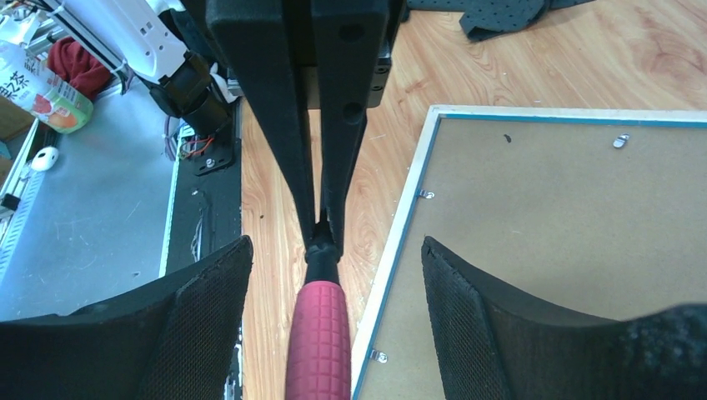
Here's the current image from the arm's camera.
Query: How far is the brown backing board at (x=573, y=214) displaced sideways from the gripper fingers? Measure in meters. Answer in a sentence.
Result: The side offset from the fingertips to the brown backing board at (x=573, y=214) works out to 0.220 m right.
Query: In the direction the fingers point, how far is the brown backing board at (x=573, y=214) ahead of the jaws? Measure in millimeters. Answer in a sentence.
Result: Depth-wise, along the approach, the brown backing board at (x=573, y=214) lies in front of the fingers by 130 mm.
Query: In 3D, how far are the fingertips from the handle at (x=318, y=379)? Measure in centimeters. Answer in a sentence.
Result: Right now, the handle at (x=318, y=379) is 5.5 cm from the gripper tips.
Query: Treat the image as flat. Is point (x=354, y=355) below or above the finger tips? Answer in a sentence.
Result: Point (x=354, y=355) appears below the finger tips in the image.
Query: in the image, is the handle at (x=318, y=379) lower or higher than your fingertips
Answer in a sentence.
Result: In the image, the handle at (x=318, y=379) appears lower than the fingertips.
